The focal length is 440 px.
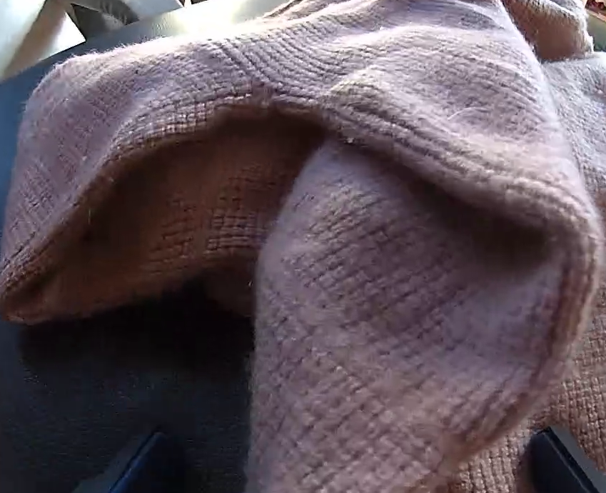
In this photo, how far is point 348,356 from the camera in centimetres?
7.3

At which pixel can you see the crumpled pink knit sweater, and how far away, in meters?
(425, 272), 0.080 meters

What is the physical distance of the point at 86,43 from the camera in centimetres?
29.6

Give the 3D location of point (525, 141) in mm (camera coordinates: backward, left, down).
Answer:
(-83, -46, -24)

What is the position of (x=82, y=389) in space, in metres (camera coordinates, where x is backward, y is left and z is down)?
(-0.114, 0.067, 0.040)

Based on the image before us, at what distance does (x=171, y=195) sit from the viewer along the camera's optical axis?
12.1 cm

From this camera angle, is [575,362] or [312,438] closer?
[312,438]

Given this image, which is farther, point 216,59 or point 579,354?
point 216,59

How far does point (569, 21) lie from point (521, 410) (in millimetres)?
221

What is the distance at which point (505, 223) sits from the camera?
0.251 feet

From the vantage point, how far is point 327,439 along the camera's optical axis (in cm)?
6.4

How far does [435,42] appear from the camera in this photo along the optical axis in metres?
0.12

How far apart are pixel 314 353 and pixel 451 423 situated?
2.7 cm

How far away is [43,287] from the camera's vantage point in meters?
0.12

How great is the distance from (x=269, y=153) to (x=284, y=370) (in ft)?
0.22

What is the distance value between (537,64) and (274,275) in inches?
4.39

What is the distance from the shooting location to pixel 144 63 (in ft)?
0.47

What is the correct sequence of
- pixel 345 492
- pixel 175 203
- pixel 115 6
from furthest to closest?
pixel 115 6 → pixel 175 203 → pixel 345 492
